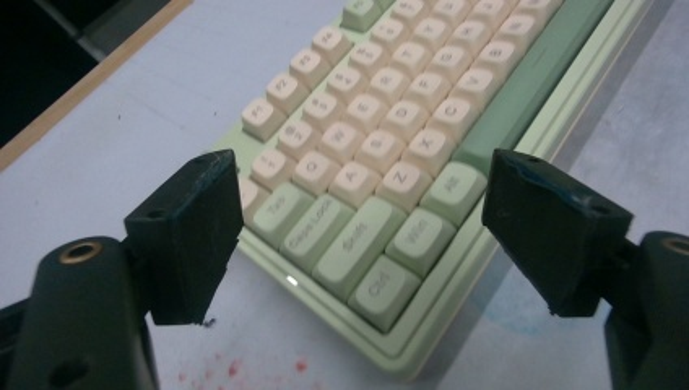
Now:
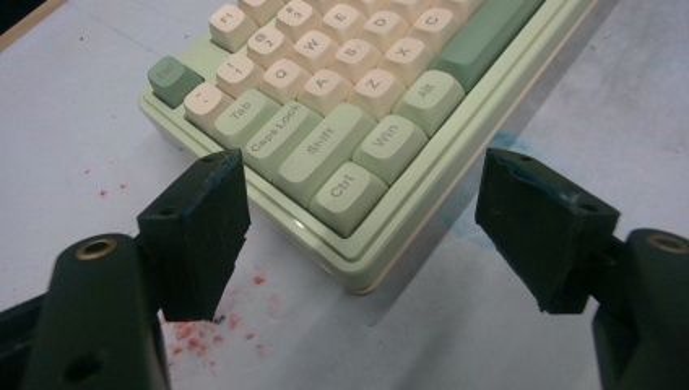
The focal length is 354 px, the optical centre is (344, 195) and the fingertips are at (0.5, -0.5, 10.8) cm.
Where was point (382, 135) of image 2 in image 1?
[413, 230]
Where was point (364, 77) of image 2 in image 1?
[391, 169]
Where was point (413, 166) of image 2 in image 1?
[445, 258]
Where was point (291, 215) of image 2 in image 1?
[331, 310]
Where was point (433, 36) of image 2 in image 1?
[453, 127]
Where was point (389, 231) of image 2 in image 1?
[426, 326]
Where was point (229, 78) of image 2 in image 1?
[264, 172]
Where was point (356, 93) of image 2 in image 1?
[385, 187]
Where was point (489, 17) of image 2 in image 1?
[505, 106]
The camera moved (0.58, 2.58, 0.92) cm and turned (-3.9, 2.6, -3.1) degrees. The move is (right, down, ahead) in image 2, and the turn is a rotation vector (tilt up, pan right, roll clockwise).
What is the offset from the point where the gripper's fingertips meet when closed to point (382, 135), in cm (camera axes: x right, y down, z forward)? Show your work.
Match in image 1: (413, 230)
Lens distortion: small
Without the rotation = (413, 230) rotated by (3.9, -2.6, 3.1) degrees = (395, 209)
Parallax in y = 209 - 135 = 74 px
Pixels from centre = 209 - 195 = 14 px
Depth = (focal length × move down - pixels from centre × move ahead) / parallax = (354 × 2.58 - 14 × 0.92) / 74 = (913.32 - 12.88) / 74 = 900.44 / 74 = 12.2 cm
Right of the camera = (x - centre x) × depth / focal length = (382 - 344) × 12.2 / 354 = 1.3 cm
Down from the camera = (y - centre y) × depth / focal length = (135 - 195) × 12.2 / 354 = -2.1 cm
From the fingertips = (right, down, depth) - fingertips = (1.3, -2.1, 12.2) - (0.5, -0.5, 10.8) = (0.8, -1.6, 1.4) cm
Between the fingers? no
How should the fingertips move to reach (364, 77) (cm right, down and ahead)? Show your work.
Match in image 1: (391, 169)
Lens distortion: small
Without the rotation = (391, 169) rotated by (3.9, -2.6, 3.1) degrees = (377, 147)
Parallax in y = 147 - 77 = 70 px
Pixels from centre = 147 - 195 = -48 px
Depth = (focal length × move down - pixels from centre × move ahead) / parallax = (354 × 2.58 - (-48) × 0.92) / 70 = (913.32 - (-44.16)) / 70 = 957.48 / 70 = 13.7 cm
Right of the camera = (x - centre x) × depth / focal length = (364 - 344) × 13.7 / 354 = 0.8 cm
Down from the camera = (y - centre y) × depth / focal length = (77 - 195) × 13.7 / 354 = -4.6 cm
From the fingertips = (right, down, depth) - fingertips = (0.8, -4.6, 13.7) - (0.5, -0.5, 10.8) = (0.3, -4.1, 2.9) cm
Between the fingers? no
